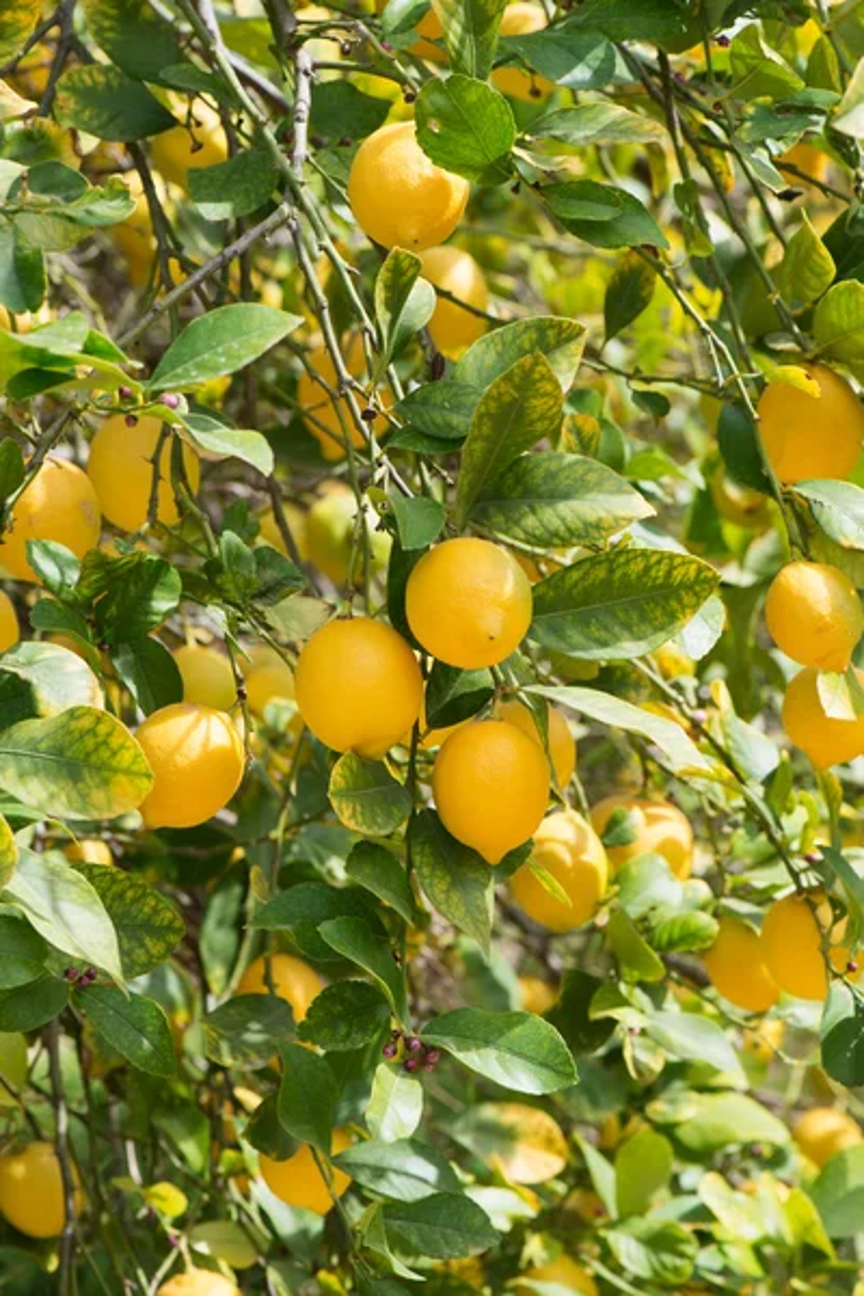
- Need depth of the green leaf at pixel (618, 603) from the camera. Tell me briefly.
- 1.27 meters, roughly.
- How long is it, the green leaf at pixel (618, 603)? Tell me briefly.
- Estimated 0.10 meters.
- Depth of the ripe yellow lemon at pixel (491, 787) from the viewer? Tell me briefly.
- It's 1.24 meters away.
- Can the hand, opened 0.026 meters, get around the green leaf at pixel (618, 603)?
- No
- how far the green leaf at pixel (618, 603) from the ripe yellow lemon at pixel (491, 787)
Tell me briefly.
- Roughly 0.12 meters in a straight line.
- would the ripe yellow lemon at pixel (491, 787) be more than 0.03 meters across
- Yes
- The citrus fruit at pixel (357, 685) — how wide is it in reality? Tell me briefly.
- It measures about 0.07 meters.
